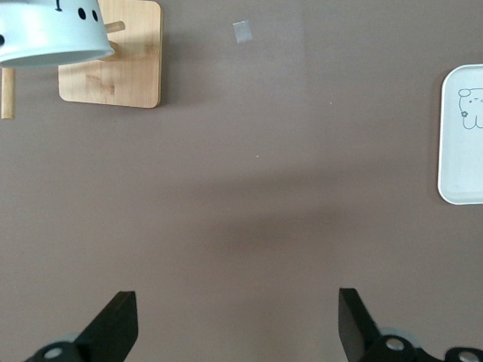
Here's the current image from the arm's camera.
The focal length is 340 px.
1. If the picture loses rows of pixels from its bottom, does the wooden peg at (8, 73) outlast the mug?
no
2. Does the wooden peg fall inside the left half of the frame?
yes
